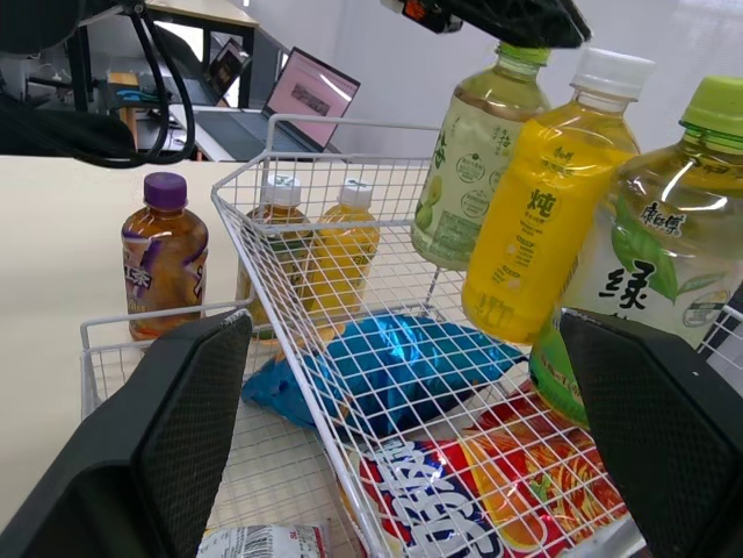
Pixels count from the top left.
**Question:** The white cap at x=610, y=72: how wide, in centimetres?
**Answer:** Around 1.7 centimetres across.

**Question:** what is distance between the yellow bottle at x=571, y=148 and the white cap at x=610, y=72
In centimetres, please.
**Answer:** Around 3.4 centimetres, point to point.

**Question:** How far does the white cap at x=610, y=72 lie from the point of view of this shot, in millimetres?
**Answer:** Maybe 198 millimetres.

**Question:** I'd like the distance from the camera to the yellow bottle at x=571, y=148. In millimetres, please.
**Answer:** The depth is 211 millimetres.

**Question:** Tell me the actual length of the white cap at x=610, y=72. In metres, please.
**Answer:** It measures roughly 0.030 metres.

